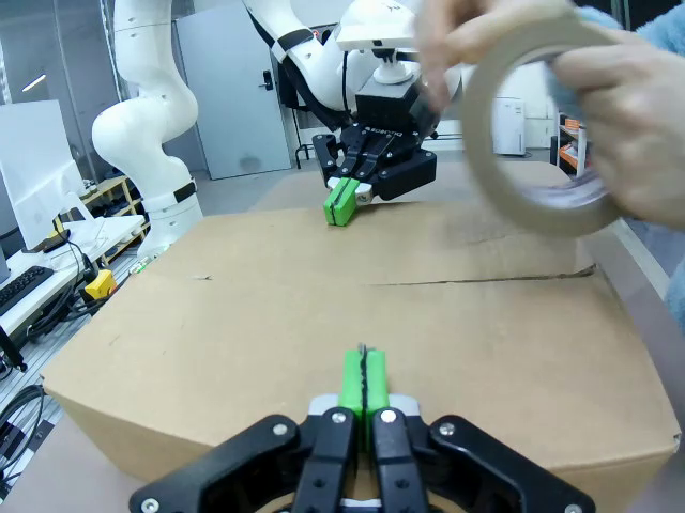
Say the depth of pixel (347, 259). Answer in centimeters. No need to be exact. Roughly 26cm.
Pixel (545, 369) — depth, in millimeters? Approximately 150mm.
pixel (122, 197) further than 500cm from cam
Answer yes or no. No.
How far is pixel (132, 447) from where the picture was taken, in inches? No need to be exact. 7in or so.
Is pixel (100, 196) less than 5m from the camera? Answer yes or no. Yes.
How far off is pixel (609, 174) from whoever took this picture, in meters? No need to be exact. Somewhere near 0.16m.
